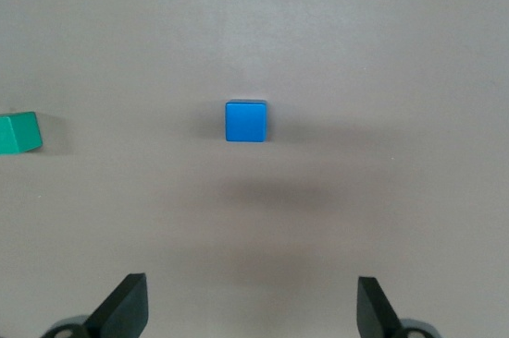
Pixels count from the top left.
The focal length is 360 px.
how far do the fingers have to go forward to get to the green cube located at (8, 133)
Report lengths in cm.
29.8 centimetres
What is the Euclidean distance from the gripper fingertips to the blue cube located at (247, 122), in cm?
30.3 centimetres
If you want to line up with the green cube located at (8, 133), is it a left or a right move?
left
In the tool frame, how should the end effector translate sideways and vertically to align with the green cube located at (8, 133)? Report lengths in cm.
left by 33.0 centimetres / up by 5.2 centimetres
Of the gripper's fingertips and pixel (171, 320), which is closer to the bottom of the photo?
pixel (171, 320)
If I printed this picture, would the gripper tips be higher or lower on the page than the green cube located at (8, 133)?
lower
